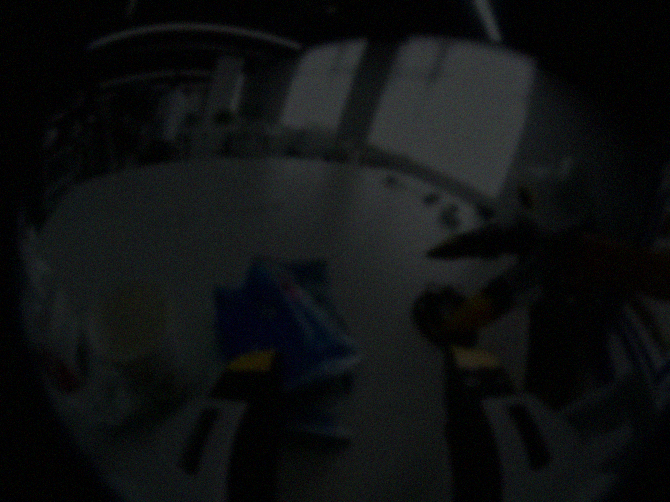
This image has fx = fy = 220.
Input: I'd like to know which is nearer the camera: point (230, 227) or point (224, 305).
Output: point (224, 305)
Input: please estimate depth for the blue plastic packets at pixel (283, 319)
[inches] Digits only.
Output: 7.3
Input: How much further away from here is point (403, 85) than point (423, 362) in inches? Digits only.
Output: 74.2
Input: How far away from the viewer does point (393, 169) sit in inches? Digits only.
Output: 97.0
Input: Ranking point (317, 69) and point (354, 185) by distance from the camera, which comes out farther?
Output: point (317, 69)
